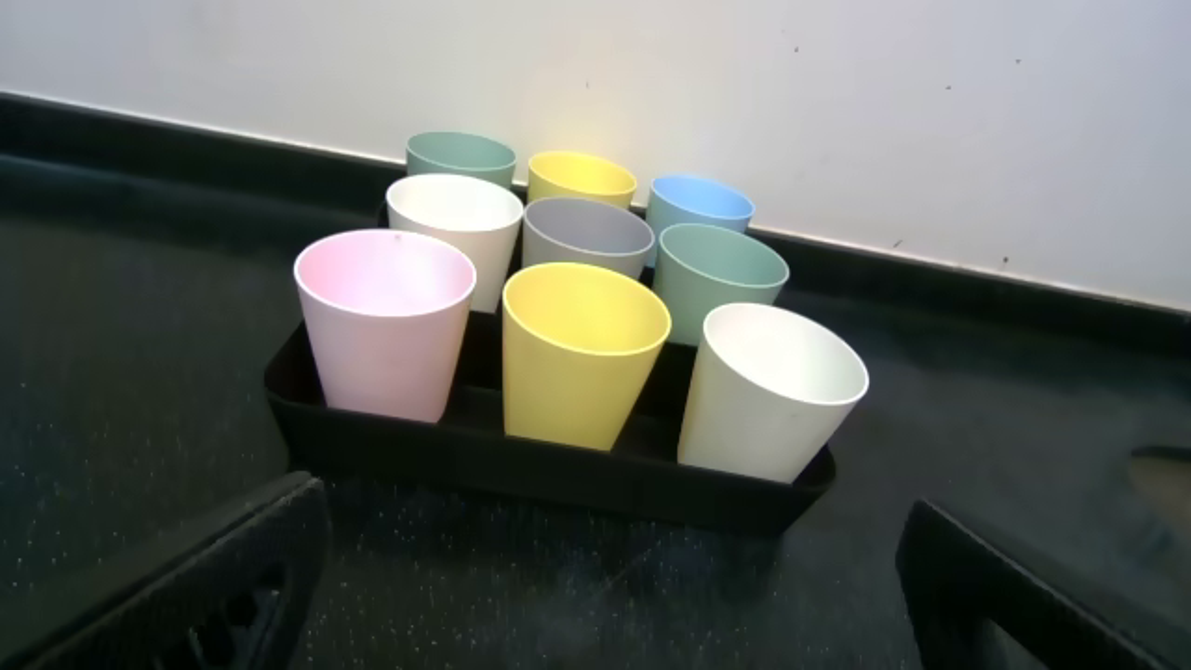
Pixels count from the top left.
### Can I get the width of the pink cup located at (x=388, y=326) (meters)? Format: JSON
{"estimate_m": 0.066}

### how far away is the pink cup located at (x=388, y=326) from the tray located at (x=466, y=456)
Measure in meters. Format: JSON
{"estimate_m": 0.069}

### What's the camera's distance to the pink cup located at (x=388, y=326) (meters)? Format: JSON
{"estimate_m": 0.241}

